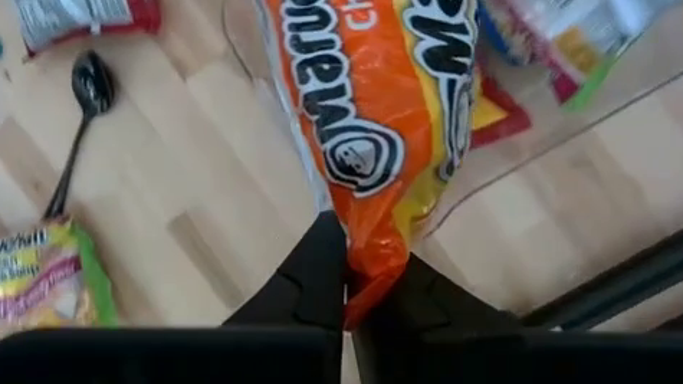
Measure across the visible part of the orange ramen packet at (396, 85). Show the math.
Physical size ≈ 3.4 cm
Edges: (293, 112), (474, 65)
Apparent size = √((474 - 293)² + (112 - 65)²) = 187 px
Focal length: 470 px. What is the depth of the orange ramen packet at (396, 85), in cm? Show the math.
Distance from the camera = focal length × physical size / apparent size = 470 × 3.4 / 187 = 8.5 cm
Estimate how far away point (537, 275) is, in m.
0.346
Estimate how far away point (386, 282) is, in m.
0.071
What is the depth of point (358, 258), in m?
0.078
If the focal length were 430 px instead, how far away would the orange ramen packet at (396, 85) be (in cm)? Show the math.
Distance from the camera = focal length × physical size / apparent size = 430 × 3.4 / 187 = 7.8 cm
